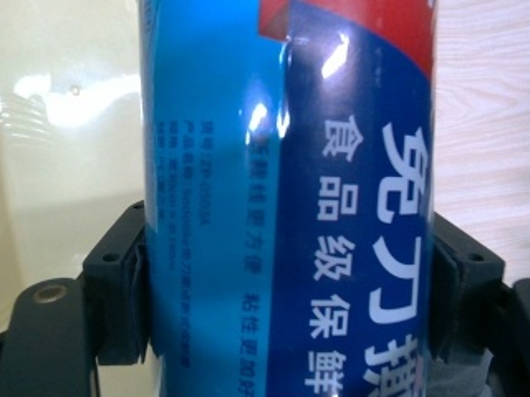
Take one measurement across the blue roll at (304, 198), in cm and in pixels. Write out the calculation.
Actual size ~ 5.2 cm
Opposite edges: (146, 198), (431, 198)
Size in the image = 431 - 146 = 285 px
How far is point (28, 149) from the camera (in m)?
0.310
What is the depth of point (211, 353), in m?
0.062
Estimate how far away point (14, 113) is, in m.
0.304
